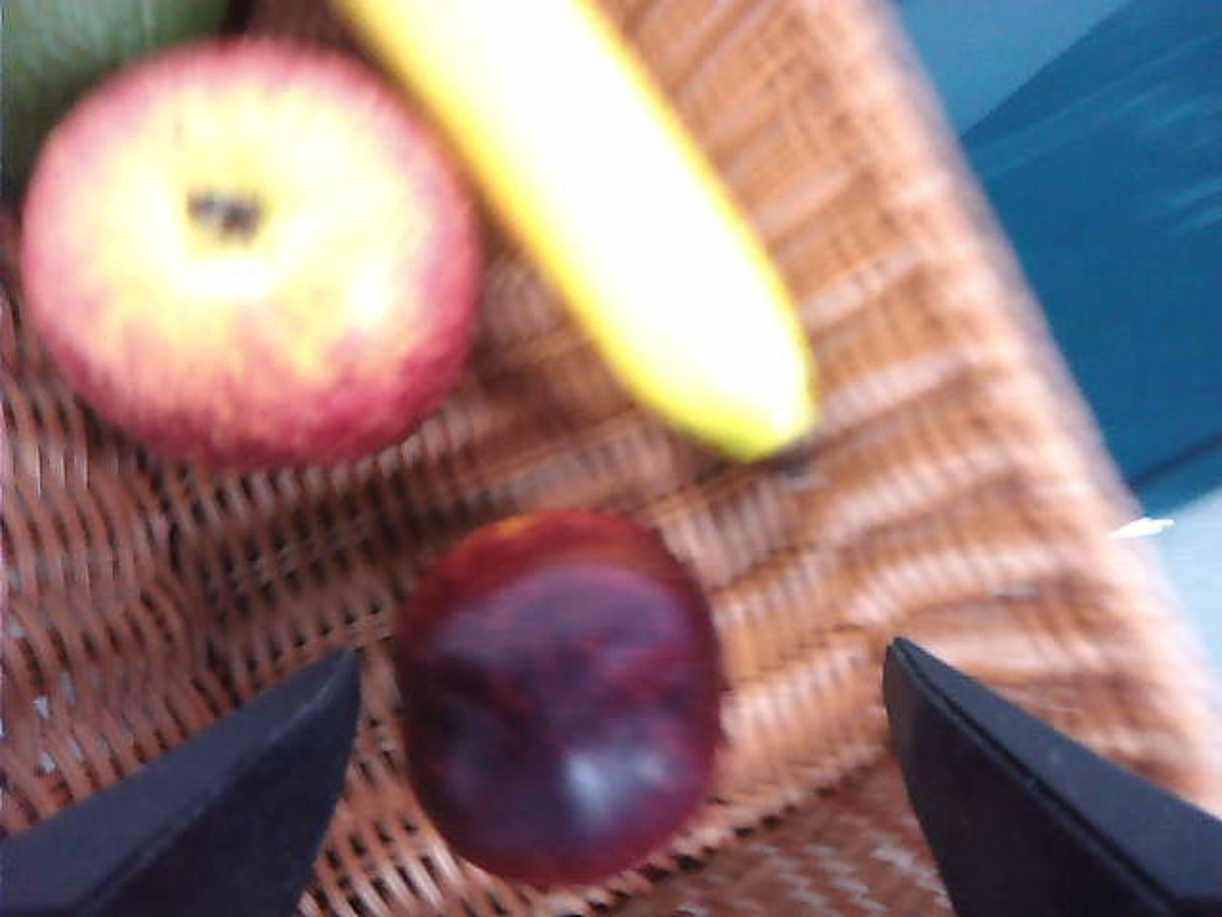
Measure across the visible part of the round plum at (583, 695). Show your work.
Real size ≈ 5.3 cm
Opposite edges: (400, 717), (723, 679)
Size in pixels = sqrt((723 - 400)^2 + (717 - 679)^2) = 325 px
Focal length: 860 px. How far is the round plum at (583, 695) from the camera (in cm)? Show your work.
Distance from the camera = focal length * real size / size in pixels = 860 * 5.3 / 325 = 14.0 cm
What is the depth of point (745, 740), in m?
0.192
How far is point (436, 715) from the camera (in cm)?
13.5
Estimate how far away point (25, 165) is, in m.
0.148
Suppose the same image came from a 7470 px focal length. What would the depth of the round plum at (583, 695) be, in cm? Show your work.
Distance from the camera = focal length * real size / size in pixels = 7470 * 5.3 / 325 = 121.8 cm
